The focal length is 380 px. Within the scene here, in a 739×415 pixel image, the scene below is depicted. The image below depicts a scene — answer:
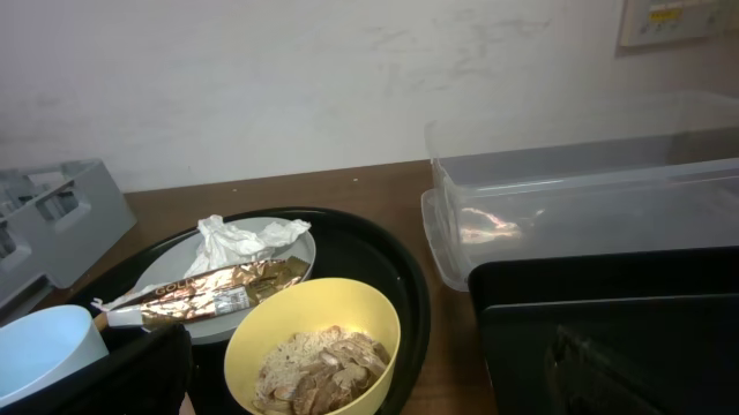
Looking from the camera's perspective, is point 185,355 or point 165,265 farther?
point 165,265

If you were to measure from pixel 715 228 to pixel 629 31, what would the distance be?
0.336 meters

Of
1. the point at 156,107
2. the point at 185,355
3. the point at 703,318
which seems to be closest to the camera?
the point at 185,355

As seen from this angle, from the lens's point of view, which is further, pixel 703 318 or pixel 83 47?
pixel 83 47

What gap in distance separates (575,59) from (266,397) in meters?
0.578

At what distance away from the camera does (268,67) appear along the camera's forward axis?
0.555 m

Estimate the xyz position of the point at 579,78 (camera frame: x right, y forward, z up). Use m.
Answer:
(0.314, 0.548, 0.188)

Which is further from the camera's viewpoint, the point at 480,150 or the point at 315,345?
the point at 480,150

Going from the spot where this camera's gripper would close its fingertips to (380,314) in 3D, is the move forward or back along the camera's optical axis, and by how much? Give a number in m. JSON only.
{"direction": "forward", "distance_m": 0.185}

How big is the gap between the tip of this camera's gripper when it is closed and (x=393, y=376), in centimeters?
18.2

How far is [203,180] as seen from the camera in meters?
0.652

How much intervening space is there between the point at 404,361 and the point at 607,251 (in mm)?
204

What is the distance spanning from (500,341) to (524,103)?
409 mm

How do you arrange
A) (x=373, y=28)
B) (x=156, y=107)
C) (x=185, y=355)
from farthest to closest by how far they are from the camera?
(x=156, y=107), (x=373, y=28), (x=185, y=355)

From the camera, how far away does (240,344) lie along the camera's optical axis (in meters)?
0.260

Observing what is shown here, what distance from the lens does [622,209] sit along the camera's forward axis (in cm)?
29.6

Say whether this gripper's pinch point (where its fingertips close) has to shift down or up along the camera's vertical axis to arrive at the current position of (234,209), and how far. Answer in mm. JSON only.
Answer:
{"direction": "up", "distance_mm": 31}

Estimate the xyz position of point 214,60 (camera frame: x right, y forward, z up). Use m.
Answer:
(-0.226, 0.553, 0.217)

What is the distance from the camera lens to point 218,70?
56.1 centimetres

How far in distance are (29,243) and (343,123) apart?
1.364 feet

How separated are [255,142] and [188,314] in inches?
13.87

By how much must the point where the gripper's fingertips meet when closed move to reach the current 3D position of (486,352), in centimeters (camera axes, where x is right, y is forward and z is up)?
(9.0, 18.3, -7.4)

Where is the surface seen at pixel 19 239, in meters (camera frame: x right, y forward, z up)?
(-0.363, 0.388, -0.034)

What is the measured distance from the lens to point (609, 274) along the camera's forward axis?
29.9 cm

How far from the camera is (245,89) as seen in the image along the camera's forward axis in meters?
0.573

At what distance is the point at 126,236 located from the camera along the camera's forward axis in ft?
1.721

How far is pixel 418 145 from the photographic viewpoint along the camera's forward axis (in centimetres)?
60.8
